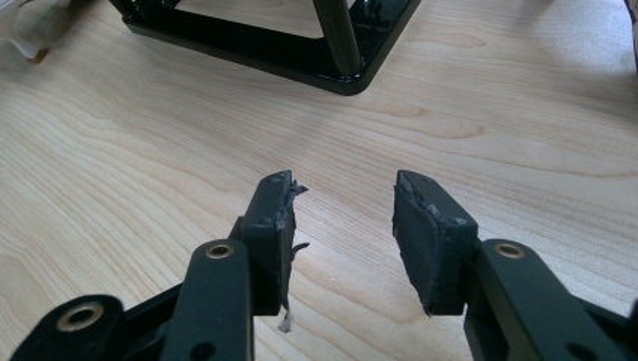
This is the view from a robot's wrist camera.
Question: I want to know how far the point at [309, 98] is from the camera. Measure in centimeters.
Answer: ~21.8 centimeters

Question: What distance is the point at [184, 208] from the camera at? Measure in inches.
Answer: ~8.3 inches

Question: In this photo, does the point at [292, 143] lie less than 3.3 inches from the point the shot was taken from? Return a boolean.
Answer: False

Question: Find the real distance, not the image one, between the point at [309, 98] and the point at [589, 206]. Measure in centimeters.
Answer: ~16.1 centimeters

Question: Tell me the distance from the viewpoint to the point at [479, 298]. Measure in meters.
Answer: ~0.069 meters

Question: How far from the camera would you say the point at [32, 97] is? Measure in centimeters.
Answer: ~33.0 centimeters

